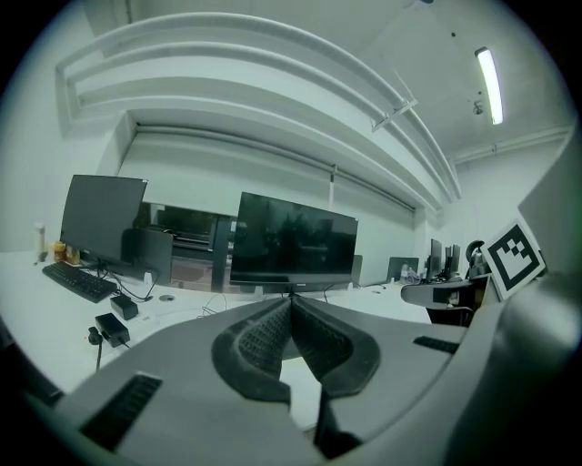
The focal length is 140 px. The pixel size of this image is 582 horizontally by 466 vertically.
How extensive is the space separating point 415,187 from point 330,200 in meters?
1.549

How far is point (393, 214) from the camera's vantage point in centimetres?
162.1

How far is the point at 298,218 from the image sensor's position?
1.959 feet

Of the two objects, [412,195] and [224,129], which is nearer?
[224,129]

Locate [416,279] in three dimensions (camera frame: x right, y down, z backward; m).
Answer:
(1.308, 0.512, -1.109)

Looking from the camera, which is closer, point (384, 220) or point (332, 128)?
point (332, 128)

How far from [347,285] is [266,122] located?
1.238 metres

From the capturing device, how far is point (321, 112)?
0.834m

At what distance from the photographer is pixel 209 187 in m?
0.835

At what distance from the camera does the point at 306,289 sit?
2.405ft

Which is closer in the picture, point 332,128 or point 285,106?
point 285,106

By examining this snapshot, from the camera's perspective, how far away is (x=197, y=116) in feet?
2.216

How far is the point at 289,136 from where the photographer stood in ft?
2.932

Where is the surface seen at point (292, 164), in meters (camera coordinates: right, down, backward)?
(0.013, -0.552, -1.079)

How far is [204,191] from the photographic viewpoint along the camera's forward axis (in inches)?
32.26

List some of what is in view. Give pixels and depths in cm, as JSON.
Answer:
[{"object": "large black monitor", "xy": [293, 244], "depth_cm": 58.9}]

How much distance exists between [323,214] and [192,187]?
84.9 centimetres

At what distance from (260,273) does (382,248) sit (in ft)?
5.020
